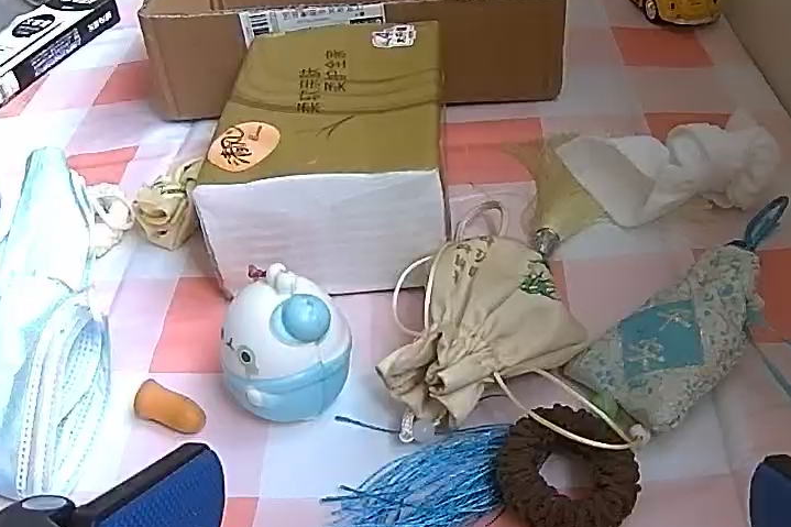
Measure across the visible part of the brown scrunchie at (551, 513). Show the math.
Actual size ≈ 4.4 cm
Opposite edges: (495, 464), (632, 507)
Apparent size = √((632 − 495)² + (507 − 464)²) = 144 px
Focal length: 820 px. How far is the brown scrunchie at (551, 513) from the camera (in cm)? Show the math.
Depth = focal length × actual size / apparent size = 820 × 4.4 / 144 = 25.1 cm
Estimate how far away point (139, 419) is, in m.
0.285
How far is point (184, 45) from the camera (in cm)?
40.4
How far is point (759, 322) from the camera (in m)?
0.308
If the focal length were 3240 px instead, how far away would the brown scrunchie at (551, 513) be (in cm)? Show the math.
Depth = focal length × actual size / apparent size = 3240 × 4.4 / 144 = 99.0 cm
